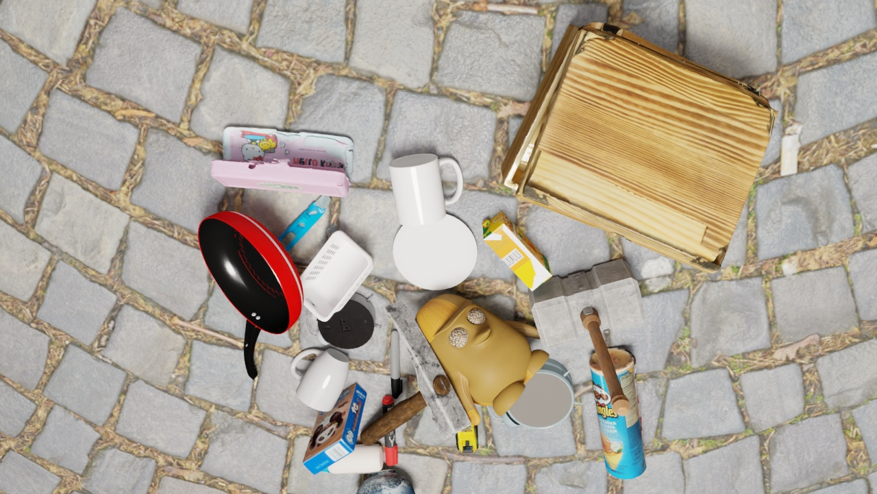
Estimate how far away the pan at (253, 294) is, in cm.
101.7
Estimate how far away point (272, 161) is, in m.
0.902
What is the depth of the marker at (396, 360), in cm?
109.9
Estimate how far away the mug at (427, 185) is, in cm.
94.5
